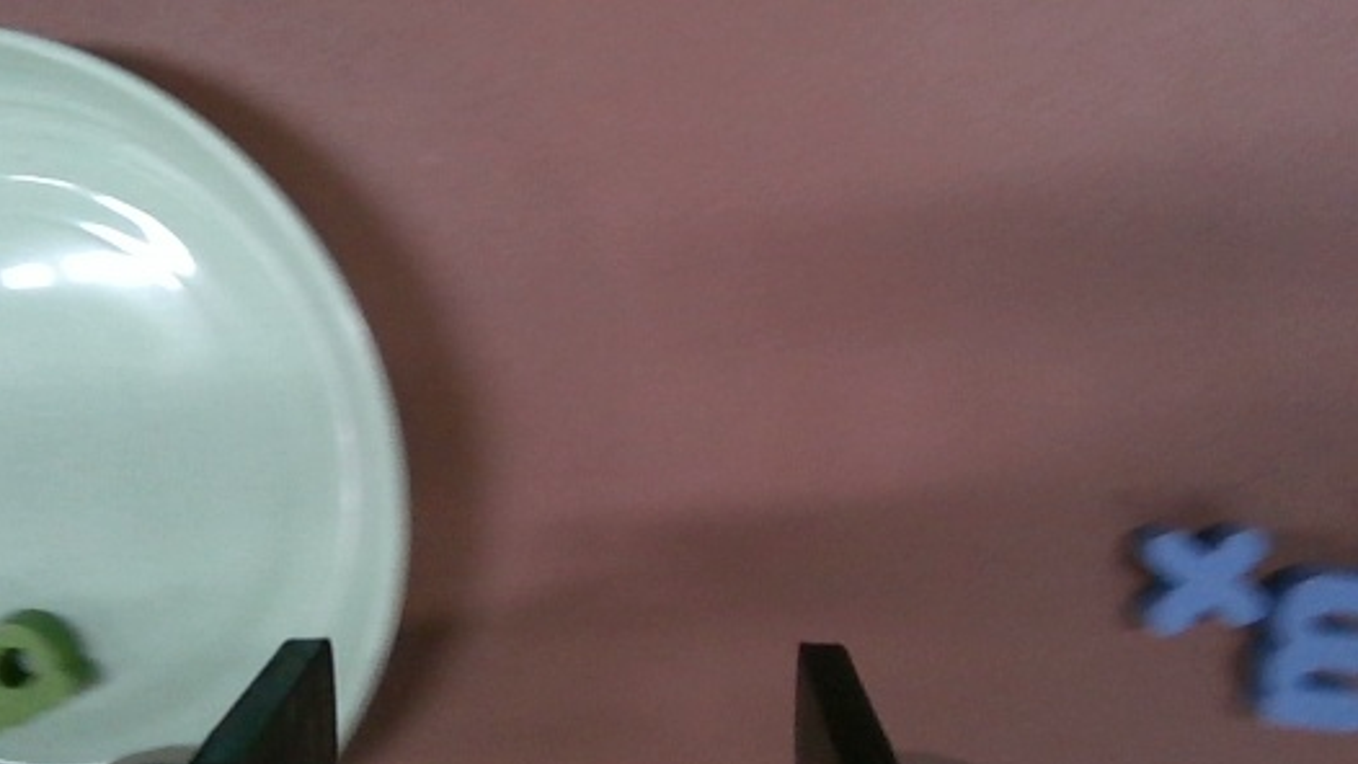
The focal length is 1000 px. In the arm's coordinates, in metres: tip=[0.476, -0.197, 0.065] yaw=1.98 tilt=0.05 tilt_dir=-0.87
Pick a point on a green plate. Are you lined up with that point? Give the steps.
Green plate: at (91, 403)
Going straight down, the gripper lands at: (598, 569)
Gap right in the image ≈ -0.118 m
Gap up in the image ≈ 0.042 m
Image right, in the arm's axes = (cos(yaw), sin(yaw)) = (cos(1.98), sin(1.98)) = (-0.398, 0.917)
Image up, in the arm's axes = (-sin(yaw), cos(yaw)) = (-0.917, -0.398)
Move = gap right * image right + gap up * image up = -0.118 * (-0.398, 0.917) + 0.042 * (-0.917, -0.398) = (0.008, -0.125) m
New position = tip + move = (0.476, -0.197) + (0.008, -0.125) = (0.484, -0.322) m
Length of the move = sqrt(0.008^2 + (-0.125)^2) = 0.125 m
Lined up (within 0.02 m)? 0.125 >= 0.02, so no
